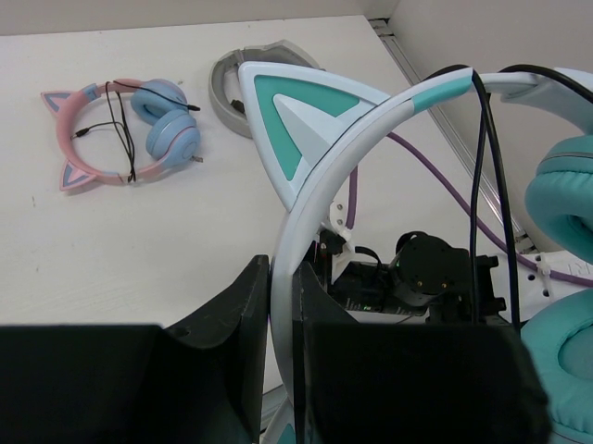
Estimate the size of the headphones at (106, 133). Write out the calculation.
True span: about 20.1 cm
Opposite edges: (58, 142), (194, 118)
Span in the image = sqrt((194 - 58)^2 + (142 - 118)^2) = 138 px
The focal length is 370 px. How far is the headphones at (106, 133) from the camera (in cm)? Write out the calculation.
Depth = focal length * true span / span in the image = 370 * 20.1 / 138 = 53.9 cm
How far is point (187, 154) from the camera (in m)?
0.58
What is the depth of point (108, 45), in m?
0.66
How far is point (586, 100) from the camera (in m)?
0.13
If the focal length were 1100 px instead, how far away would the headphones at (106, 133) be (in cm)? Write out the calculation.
Depth = focal length * true span / span in the image = 1100 * 20.1 / 138 = 160.2 cm
